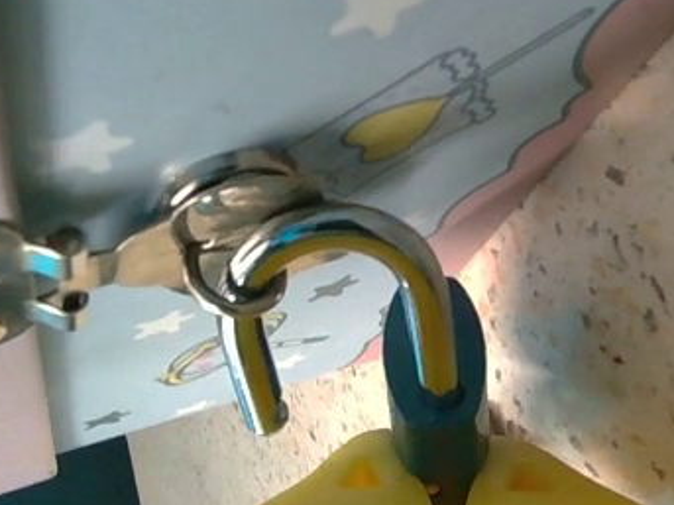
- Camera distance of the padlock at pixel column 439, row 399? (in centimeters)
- About 8.3 cm.
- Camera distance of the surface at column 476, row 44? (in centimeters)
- About 7.1 cm.
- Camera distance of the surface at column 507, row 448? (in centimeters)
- About 8.8 cm.
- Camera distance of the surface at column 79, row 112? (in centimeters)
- About 6.5 cm.
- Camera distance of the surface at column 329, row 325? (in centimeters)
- About 12.3 cm.
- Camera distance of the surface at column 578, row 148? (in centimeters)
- About 8.7 cm.
